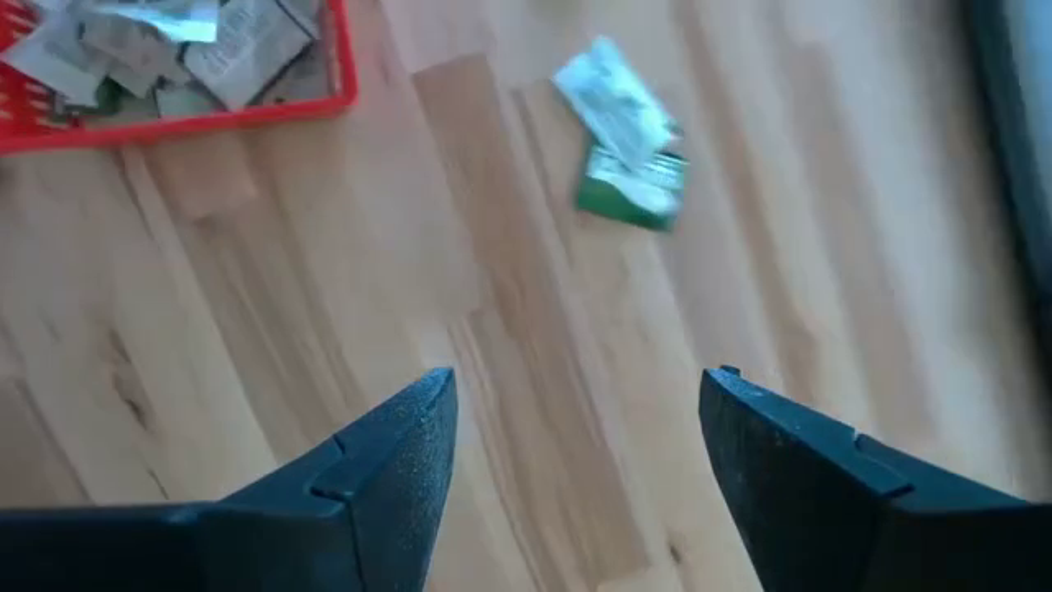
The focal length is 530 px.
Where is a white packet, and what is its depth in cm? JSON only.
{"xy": [622, 114], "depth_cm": 26.7}
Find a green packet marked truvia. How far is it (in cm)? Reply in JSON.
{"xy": [636, 198], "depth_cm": 27.2}
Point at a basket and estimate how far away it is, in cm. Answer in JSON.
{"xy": [30, 91], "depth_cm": 22.0}
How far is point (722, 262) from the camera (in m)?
0.282
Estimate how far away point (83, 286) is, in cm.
25.3
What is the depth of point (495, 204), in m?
0.268
